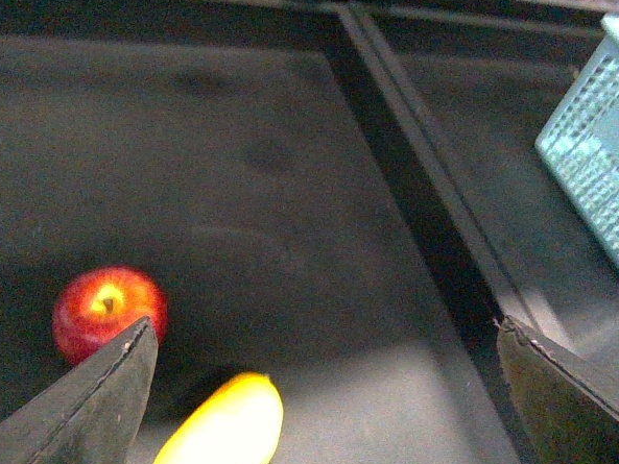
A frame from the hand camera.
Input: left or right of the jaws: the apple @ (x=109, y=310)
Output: Left, I think.
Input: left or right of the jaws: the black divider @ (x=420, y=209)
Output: Right, I think.
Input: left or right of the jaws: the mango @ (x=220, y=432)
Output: Left, I think.
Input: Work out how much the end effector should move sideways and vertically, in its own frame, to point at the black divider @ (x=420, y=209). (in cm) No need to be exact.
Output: You'd move 14 cm to the right and 14 cm down.
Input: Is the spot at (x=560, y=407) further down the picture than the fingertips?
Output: Yes.
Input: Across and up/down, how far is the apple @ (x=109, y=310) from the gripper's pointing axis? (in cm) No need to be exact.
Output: In the tool frame, pointing the fingers straight at the apple @ (x=109, y=310) calls for a shift of 13 cm to the left and 11 cm down.
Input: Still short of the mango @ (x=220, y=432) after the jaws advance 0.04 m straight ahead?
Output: Yes.
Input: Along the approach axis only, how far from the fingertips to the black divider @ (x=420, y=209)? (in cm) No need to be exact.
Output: Close to 34 cm.
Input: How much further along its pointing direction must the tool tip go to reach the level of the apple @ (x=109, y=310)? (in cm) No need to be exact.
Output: Approximately 14 cm.
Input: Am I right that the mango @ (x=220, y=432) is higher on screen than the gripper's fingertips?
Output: No.
